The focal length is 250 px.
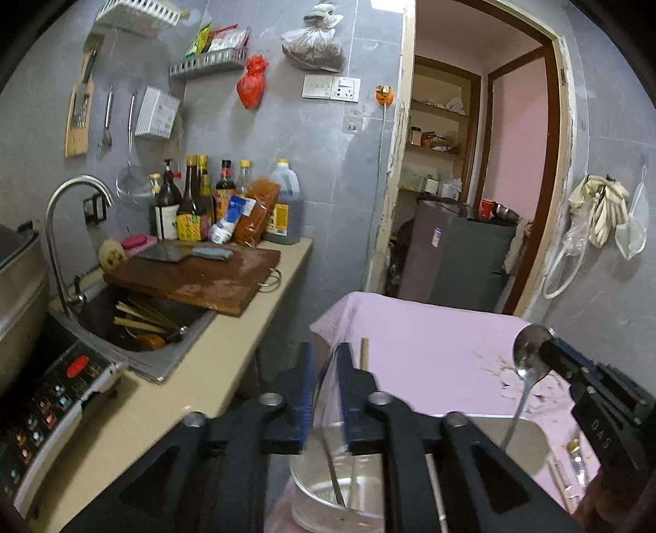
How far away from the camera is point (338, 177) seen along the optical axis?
723mm

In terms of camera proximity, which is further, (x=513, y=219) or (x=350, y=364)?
(x=513, y=219)

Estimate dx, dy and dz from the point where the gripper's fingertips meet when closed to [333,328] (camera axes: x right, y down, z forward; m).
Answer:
(0.018, 0.050, 0.362)

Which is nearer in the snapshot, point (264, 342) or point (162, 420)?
point (162, 420)

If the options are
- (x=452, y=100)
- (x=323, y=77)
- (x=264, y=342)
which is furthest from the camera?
(x=452, y=100)

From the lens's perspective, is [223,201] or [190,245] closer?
[190,245]

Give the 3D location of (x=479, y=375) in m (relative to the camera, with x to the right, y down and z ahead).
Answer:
(0.255, 0.148, 0.340)

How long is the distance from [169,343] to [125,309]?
0.787 feet

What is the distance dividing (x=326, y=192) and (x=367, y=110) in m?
0.295

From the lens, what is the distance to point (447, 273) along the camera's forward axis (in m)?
1.178

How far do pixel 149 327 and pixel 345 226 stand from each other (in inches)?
24.85

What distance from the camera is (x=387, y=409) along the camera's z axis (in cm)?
6.9

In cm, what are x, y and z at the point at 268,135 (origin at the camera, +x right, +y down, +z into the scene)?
(-17.5, -47.1, 67.7)

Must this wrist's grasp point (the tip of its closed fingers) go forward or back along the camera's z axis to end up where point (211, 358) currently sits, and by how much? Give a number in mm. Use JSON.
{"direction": "forward", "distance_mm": 183}

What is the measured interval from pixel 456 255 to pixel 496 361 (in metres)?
0.882

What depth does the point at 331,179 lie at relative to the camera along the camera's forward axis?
2.387 ft

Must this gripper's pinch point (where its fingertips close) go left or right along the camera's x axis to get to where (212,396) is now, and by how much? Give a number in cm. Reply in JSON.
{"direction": "left", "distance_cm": 13.3}

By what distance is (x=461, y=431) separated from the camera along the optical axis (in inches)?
2.14

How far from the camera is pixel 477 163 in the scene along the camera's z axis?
5.087ft

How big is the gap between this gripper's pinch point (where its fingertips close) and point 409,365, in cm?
27.2

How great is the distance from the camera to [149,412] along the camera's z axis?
0.696 feet

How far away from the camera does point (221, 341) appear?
0.346 metres

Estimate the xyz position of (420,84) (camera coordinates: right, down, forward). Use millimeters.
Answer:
(793, -1664, 1477)

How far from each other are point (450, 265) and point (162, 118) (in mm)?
1345

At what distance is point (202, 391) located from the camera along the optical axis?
10.30 inches

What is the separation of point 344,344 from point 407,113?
79.5 cm

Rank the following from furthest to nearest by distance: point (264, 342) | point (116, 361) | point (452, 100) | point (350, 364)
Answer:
point (452, 100)
point (264, 342)
point (116, 361)
point (350, 364)
